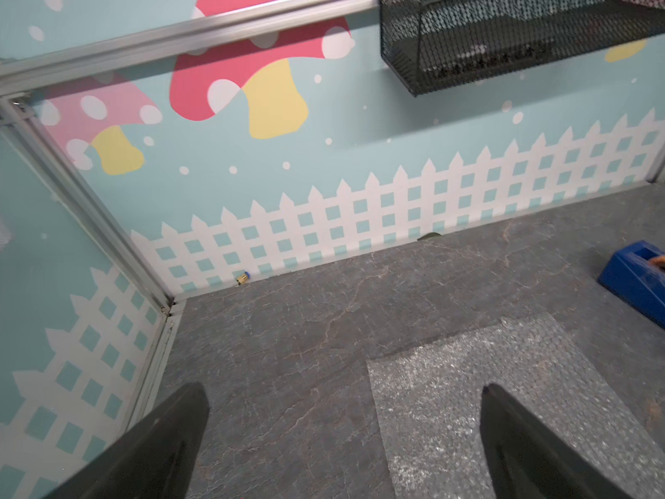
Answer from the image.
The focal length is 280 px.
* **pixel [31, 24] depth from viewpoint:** 35.6 cm.
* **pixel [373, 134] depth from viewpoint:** 50.5 cm.
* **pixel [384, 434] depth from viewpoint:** 36.7 cm.
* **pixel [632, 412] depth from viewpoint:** 33.2 cm.
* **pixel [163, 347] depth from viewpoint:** 54.8 cm.
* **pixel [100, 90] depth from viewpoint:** 40.8 cm.
